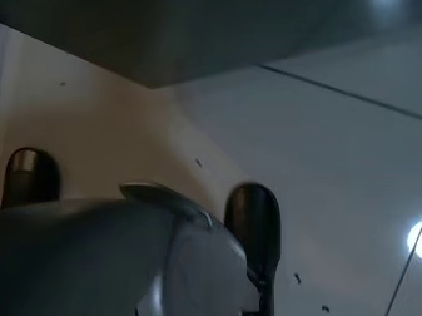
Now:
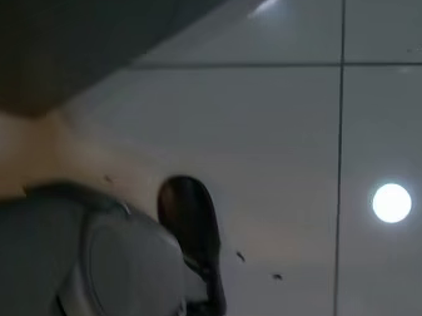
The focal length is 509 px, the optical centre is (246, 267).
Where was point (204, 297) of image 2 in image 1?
[256, 308]
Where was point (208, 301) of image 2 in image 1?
[258, 312]
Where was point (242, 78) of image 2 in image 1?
[357, 112]
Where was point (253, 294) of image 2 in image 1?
[296, 314]
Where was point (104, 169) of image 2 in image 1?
[199, 154]
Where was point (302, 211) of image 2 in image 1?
[370, 254]
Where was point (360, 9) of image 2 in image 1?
out of view
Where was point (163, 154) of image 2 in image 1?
[259, 158]
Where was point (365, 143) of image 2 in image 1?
out of view
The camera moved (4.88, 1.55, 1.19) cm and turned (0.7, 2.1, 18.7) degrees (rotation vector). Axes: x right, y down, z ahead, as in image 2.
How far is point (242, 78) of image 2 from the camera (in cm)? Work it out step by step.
In image 1: (357, 112)
Lens distortion: small
Corrected for the turn = (357, 112) rotated by (-0.7, -2.1, -18.7) degrees = (284, 95)
Shift in x = 284 − 242 = 42 px
Pixels from centre = 284 − 246 = 38 px
Depth = (focal length × move right − pixels from centre × move ahead) / shift = (509 × 4.88 − 38 × 1.19) / 42 = (2483.92 − 45.22) / 42 = 2438.7 / 42 = 58.1 cm
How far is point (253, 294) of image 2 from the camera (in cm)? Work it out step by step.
In image 1: (296, 314)
Lens distortion: small
Corrected for the turn = (296, 314) rotated by (-0.7, -2.1, -18.7) degrees = (291, 305)
Shift in x = 291 − 253 = 38 px
Pixels from centre = 291 − 246 = 45 px
Depth = (focal length × move right − pixels from centre × move ahead) / shift = (509 × 4.88 − 45 × 1.19) / 38 = (2483.92 − 53.55) / 38 = 2430.37 / 38 = 64.0 cm
